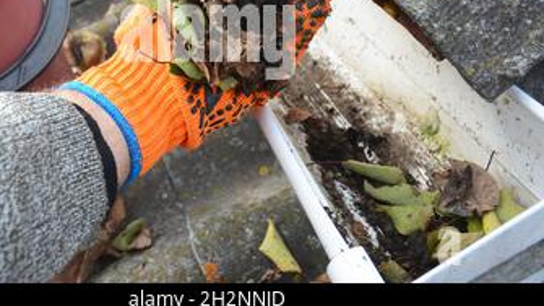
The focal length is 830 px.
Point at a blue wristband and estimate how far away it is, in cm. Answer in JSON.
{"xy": [117, 121], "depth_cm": 61.1}
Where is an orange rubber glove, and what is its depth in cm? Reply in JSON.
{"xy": [177, 96], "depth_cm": 62.3}
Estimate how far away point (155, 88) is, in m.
0.624
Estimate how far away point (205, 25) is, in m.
0.602
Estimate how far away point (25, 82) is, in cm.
76.9
